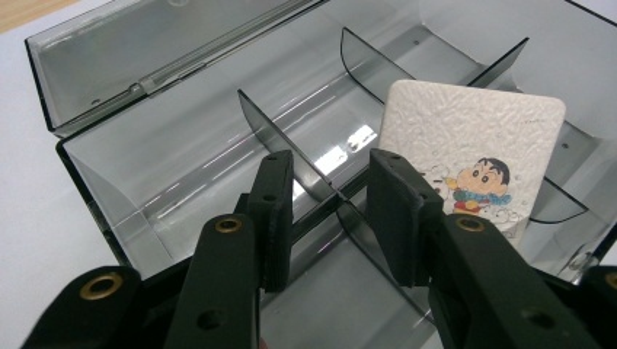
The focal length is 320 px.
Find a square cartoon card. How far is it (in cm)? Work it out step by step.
Pixel: (475, 134)
Edge pixels: (384, 119), (543, 174)
Apparent size = √((543 − 384)² + (174 − 119)²) = 168 px
True size ≈ 5.8 cm
Depth = focal length × true size / apparent size = 320 × 5.8 / 168 = 11.0 cm
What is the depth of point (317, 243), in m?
0.125
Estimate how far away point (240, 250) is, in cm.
5.7
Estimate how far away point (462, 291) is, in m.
0.053
